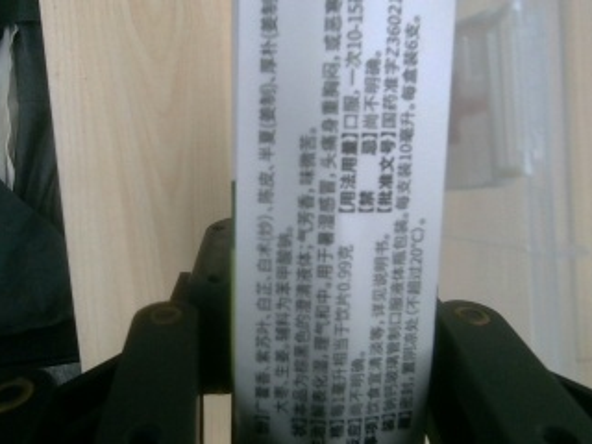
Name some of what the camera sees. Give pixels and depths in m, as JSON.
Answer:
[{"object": "printed box", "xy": [341, 185], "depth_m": 0.057}]

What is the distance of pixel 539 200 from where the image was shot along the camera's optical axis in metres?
0.27

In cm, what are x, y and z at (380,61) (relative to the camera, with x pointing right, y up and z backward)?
(1.1, 2.1, -5.4)

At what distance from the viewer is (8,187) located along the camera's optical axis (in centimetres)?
27.3

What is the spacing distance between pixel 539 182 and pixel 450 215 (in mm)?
61

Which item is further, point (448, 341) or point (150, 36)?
point (150, 36)

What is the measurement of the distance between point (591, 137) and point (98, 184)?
30.3 centimetres

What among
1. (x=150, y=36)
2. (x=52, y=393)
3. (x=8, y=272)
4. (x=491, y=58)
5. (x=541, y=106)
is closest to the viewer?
(x=52, y=393)

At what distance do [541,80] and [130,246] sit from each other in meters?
0.27

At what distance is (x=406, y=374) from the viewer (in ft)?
0.22

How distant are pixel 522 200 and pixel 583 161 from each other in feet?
0.15

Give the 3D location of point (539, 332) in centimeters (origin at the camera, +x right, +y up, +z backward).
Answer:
(15.9, -7.3, -28.0)

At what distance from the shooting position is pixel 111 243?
0.742ft

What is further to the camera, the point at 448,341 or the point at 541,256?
the point at 541,256

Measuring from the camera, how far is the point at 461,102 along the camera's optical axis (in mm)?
177

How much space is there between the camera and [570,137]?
26.8 centimetres

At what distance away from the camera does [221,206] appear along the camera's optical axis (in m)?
0.23

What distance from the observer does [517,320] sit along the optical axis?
0.907ft
